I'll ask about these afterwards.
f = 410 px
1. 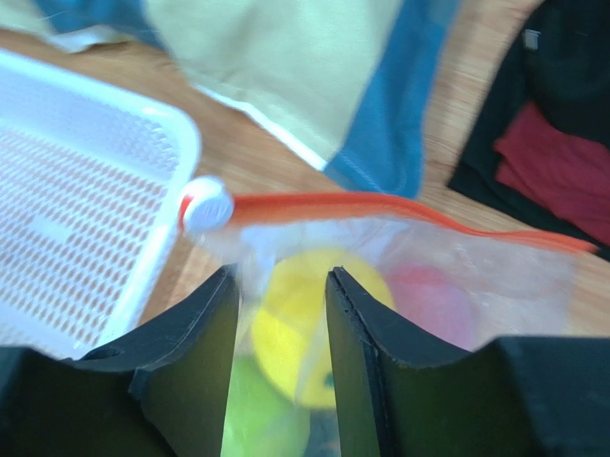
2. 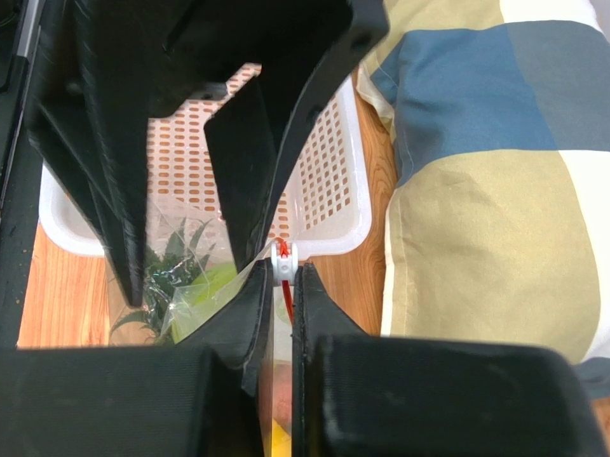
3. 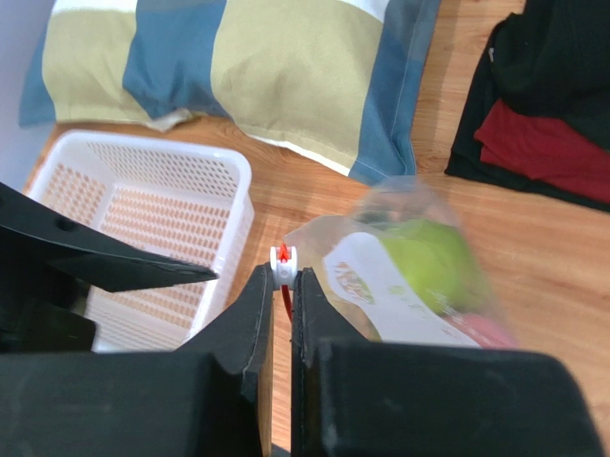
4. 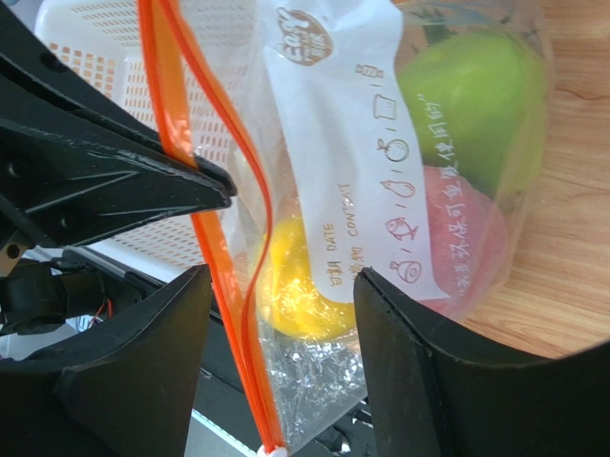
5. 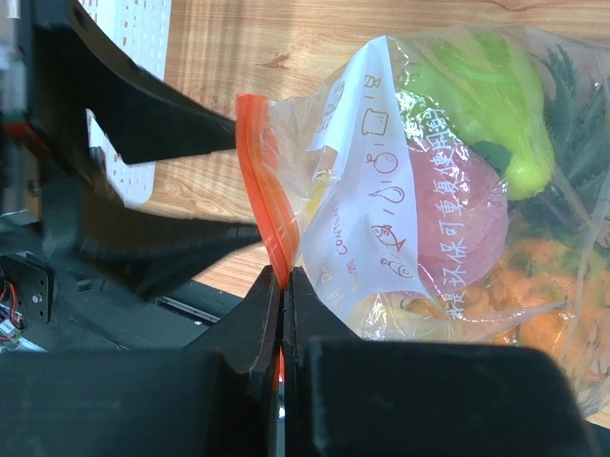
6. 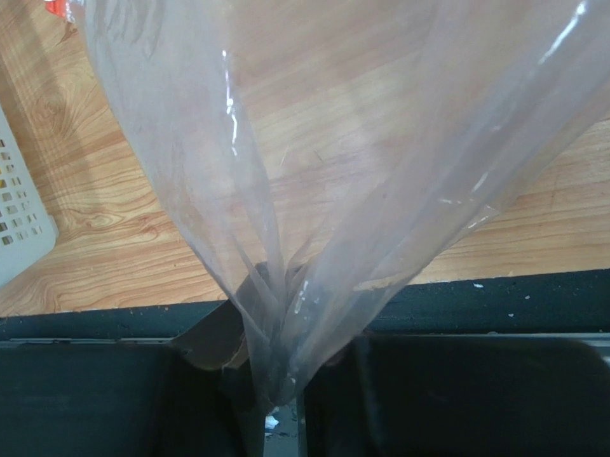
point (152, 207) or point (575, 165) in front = point (575, 165)
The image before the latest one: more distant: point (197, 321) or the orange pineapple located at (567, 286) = point (197, 321)
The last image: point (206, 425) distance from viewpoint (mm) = 55
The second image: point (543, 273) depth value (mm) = 343
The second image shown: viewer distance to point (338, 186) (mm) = 399
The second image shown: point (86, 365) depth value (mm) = 33
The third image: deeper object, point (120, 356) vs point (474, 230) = point (474, 230)
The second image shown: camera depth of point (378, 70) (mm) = 482
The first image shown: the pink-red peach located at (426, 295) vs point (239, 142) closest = pink-red peach located at (426, 295)
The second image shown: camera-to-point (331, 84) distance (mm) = 148
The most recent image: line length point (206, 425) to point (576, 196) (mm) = 169
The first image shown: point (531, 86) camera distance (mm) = 362
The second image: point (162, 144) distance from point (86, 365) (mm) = 438
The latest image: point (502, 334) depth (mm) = 197
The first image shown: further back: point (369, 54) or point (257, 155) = point (257, 155)
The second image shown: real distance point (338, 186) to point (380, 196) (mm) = 120
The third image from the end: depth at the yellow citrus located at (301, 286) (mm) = 191
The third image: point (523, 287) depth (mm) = 433
